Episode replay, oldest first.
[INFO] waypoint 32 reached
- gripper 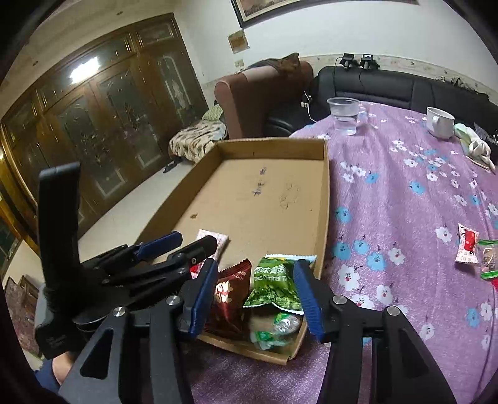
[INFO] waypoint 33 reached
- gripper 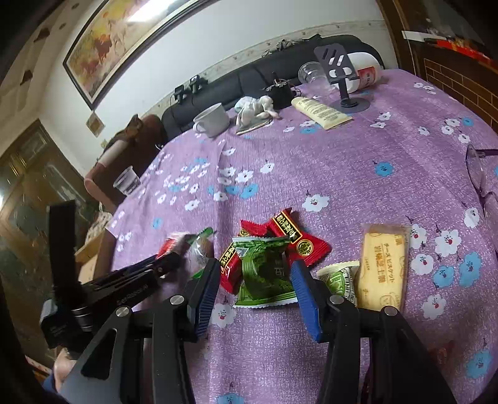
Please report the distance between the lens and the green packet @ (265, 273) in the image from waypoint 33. I'd estimate 13.0cm.
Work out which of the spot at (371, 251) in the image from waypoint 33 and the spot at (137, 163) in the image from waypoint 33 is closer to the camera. The spot at (371, 251) in the image from waypoint 33 is closer.
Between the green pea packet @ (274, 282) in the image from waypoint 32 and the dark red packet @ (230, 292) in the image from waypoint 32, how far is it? Looks like 3.5cm.
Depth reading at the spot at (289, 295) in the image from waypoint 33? Approximately 12.3cm.
